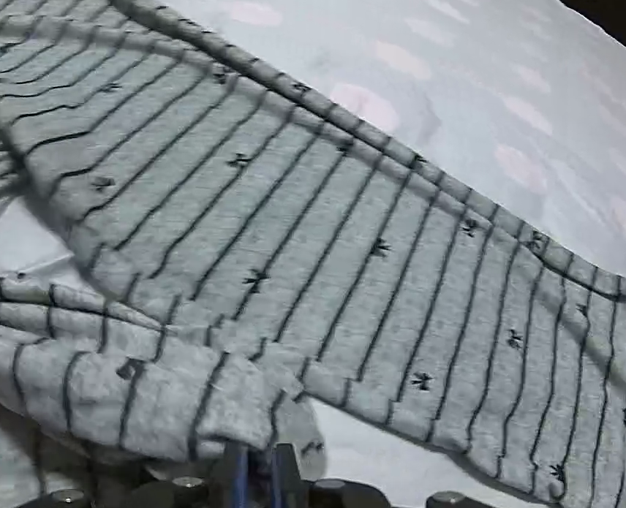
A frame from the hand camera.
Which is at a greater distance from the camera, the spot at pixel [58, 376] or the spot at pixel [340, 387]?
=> spot at pixel [340, 387]
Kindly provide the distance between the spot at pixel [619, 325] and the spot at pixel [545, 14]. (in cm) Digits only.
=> 98.2
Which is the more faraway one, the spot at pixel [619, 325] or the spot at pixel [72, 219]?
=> spot at pixel [619, 325]
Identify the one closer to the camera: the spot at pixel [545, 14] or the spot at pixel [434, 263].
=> spot at pixel [434, 263]
